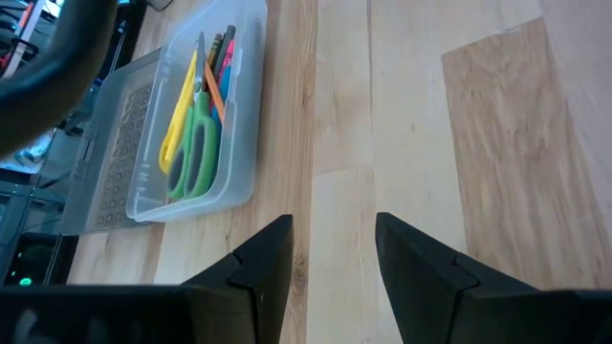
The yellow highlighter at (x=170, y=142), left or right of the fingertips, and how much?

left 14.3 centimeters

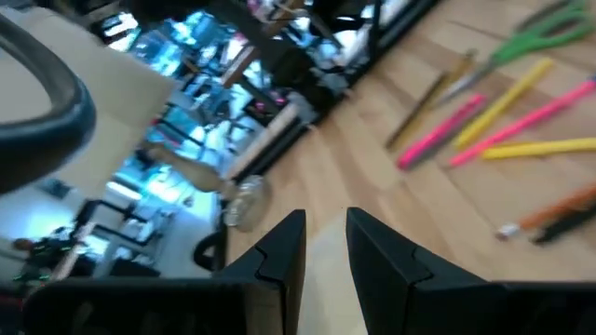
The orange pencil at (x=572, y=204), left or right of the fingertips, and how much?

right 22.2 centimeters

